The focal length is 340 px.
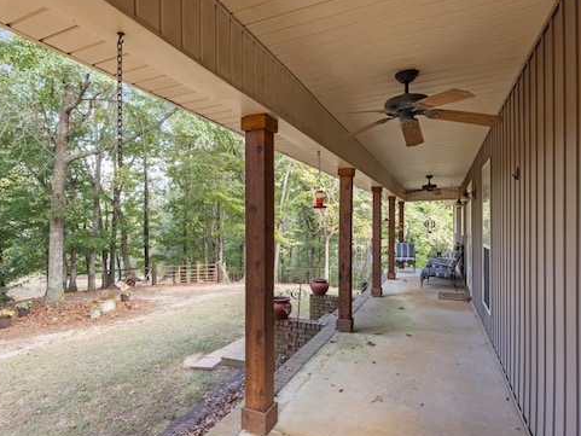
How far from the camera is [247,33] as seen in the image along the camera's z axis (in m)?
2.11

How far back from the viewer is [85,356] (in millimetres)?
5104

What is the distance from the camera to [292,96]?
2796 mm

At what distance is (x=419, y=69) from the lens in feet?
8.79

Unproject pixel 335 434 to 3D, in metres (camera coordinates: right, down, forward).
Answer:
(0.31, 1.54, 2.42)

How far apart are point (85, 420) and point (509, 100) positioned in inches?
201

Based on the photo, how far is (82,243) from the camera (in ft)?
37.3

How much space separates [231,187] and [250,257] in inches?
453

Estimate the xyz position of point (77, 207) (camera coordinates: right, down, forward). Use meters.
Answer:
(-6.98, -0.35, 10.74)

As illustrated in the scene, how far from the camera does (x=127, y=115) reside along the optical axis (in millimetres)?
10733

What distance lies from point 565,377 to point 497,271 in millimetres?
2437

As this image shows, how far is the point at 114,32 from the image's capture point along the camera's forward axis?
142cm

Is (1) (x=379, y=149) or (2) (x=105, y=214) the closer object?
(1) (x=379, y=149)

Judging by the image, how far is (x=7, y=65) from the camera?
26.3 feet

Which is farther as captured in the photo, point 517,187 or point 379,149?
point 379,149

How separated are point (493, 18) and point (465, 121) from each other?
2.69 ft

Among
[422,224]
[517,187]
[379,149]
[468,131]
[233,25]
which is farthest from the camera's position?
[422,224]

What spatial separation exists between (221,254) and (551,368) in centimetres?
1496

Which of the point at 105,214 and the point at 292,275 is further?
the point at 292,275

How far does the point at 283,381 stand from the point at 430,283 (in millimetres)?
6897

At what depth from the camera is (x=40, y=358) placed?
506 centimetres

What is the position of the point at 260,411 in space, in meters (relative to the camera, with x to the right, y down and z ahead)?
(-0.22, 1.40, 2.43)

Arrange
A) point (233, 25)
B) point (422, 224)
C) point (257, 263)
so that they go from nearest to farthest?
point (233, 25) < point (257, 263) < point (422, 224)
